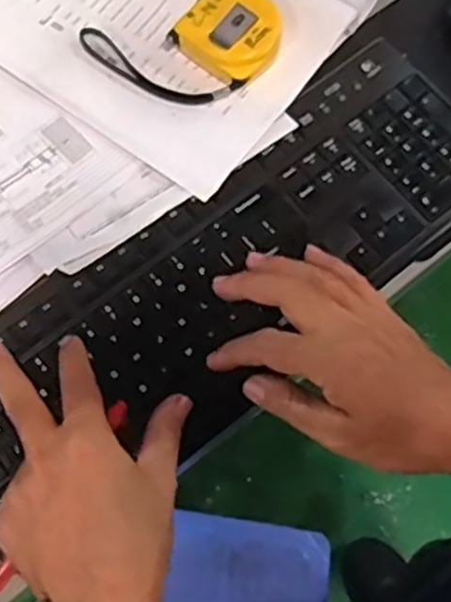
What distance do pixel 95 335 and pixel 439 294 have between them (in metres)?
1.300

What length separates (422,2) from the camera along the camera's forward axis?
627mm

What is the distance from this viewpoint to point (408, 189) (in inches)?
21.47

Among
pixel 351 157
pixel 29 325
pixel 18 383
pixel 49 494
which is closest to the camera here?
pixel 49 494

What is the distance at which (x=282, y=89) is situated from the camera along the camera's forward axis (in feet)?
1.857

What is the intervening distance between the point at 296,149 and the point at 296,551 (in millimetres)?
597

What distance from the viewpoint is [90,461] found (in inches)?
15.90

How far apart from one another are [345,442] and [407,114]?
26.9 cm

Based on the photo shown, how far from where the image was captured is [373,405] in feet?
1.394

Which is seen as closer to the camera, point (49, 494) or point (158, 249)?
point (49, 494)

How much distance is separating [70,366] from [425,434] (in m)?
0.214

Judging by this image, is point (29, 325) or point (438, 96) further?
point (438, 96)

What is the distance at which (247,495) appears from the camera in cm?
152.6

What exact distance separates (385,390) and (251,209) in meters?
0.174

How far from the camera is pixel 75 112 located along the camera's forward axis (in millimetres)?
557

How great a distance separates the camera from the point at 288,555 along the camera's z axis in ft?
3.148

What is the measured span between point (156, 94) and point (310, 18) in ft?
0.451

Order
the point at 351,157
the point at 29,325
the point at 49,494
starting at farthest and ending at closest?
the point at 351,157, the point at 29,325, the point at 49,494

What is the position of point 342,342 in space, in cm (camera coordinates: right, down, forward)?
(6.8, 2.4, 43.9)

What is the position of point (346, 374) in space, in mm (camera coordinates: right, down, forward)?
(69, 42, 431)

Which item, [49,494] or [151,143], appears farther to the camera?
[151,143]

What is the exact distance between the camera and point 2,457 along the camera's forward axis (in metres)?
0.476

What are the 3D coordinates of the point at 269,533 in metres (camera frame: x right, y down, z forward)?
(0.057, 0.300, 0.971)
